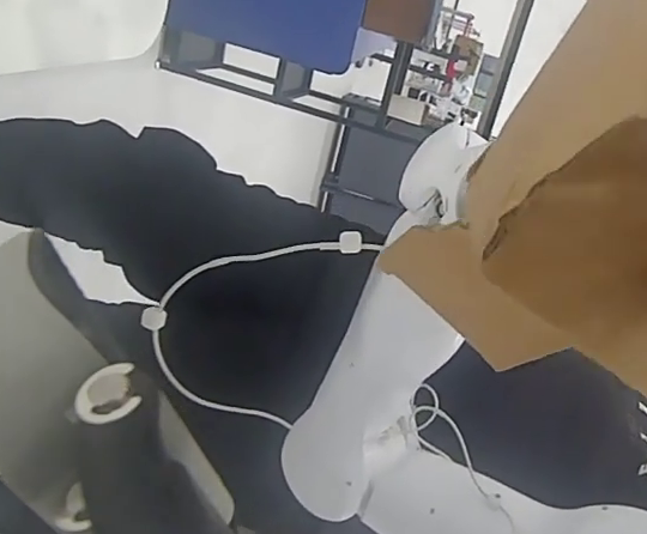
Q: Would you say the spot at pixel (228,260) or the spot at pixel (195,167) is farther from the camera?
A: the spot at pixel (195,167)
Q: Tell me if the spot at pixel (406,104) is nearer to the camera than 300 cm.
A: yep
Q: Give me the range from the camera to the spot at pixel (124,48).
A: approximately 49.8 cm
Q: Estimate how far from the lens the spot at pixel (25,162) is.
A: approximately 95.0 cm
